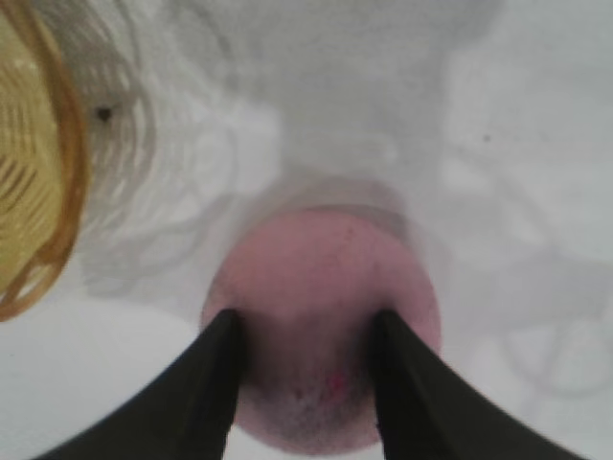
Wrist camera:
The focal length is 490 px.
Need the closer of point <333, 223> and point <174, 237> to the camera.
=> point <333, 223>
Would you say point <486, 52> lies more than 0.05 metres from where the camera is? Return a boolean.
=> true
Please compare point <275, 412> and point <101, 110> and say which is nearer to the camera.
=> point <275, 412>
